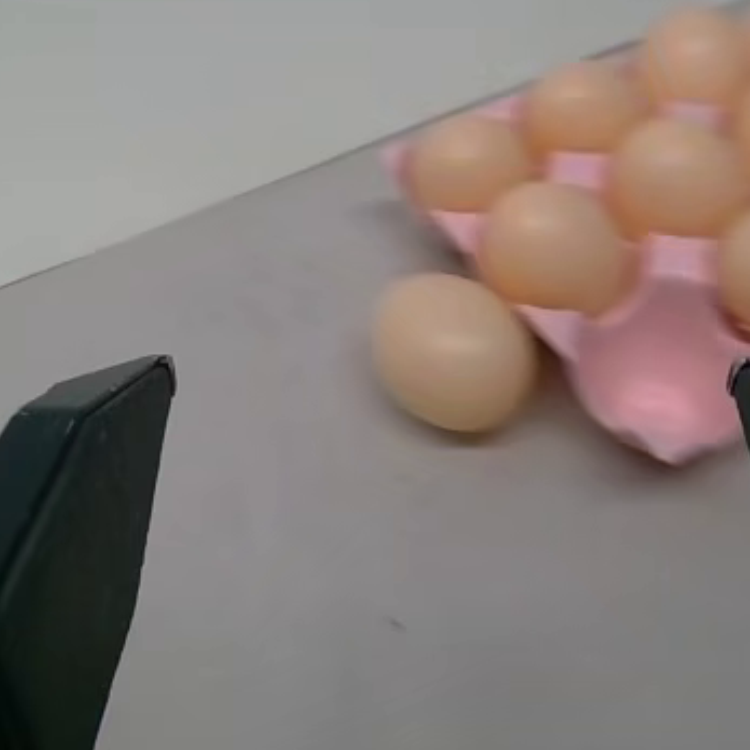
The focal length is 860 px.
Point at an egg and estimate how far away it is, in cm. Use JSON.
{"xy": [450, 349], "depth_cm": 22.0}
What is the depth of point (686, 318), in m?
0.234
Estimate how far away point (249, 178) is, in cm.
31.3
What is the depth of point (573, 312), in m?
0.229
